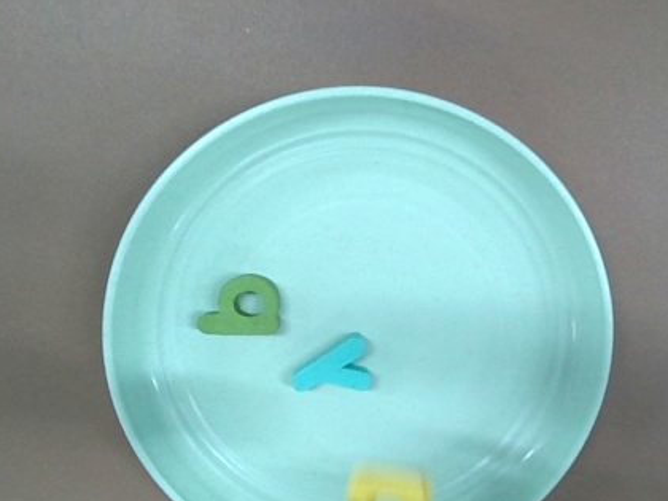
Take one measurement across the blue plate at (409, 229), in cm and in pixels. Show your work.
Actual size ≈ 19.6 cm
Edges: (104, 331), (611, 331)
Apparent size = 611 - 104 = 507 px
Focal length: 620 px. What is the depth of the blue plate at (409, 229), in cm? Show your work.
Distance = focal length × actual size / apparent size = 620 × 19.6 / 507 = 24.0 cm
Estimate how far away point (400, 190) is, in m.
0.247
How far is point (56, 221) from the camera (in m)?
0.244
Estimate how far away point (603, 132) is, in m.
0.255
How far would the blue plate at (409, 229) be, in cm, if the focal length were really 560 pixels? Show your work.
Distance = focal length × actual size / apparent size = 560 × 19.6 / 507 = 21.6 cm
